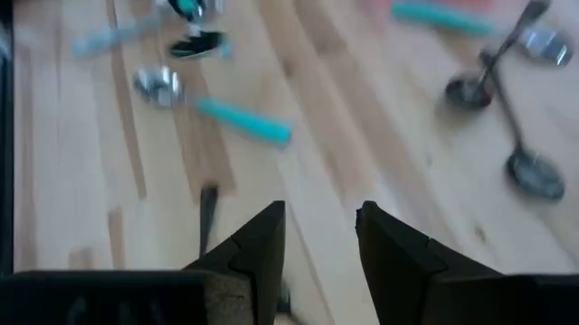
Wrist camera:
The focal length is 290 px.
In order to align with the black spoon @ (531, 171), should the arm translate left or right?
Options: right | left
right
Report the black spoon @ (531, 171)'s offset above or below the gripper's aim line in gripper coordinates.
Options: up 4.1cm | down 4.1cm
down 4.1cm
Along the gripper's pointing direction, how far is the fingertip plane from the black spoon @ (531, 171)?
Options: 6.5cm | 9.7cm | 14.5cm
14.5cm
